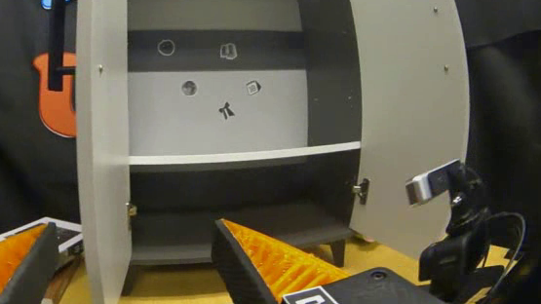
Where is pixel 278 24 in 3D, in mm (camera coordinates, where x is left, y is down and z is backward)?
(-41, -387, -803)

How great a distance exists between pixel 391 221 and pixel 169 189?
1.678 ft

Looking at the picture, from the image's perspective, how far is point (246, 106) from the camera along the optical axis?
31.99 inches

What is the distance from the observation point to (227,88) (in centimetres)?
78.6

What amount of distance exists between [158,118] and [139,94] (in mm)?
86

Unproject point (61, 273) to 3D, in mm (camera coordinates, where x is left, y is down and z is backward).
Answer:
(373, 305, -485)

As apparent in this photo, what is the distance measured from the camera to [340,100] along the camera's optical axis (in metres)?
0.707

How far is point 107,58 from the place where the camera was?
0.907 ft

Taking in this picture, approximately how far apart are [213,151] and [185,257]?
37.5 centimetres

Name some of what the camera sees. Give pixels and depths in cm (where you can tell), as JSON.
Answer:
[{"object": "small stand", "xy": [455, 234]}, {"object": "cabinet", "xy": [226, 156], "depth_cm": 51.8}]

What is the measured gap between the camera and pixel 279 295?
0.326 feet

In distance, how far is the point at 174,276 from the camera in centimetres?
61.9

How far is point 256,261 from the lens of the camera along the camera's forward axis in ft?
0.407

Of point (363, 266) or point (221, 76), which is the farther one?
point (221, 76)

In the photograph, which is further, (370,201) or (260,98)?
(260,98)

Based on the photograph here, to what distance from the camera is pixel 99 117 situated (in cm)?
24.8

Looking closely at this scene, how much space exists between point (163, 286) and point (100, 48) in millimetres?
546

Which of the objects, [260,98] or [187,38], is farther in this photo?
[260,98]
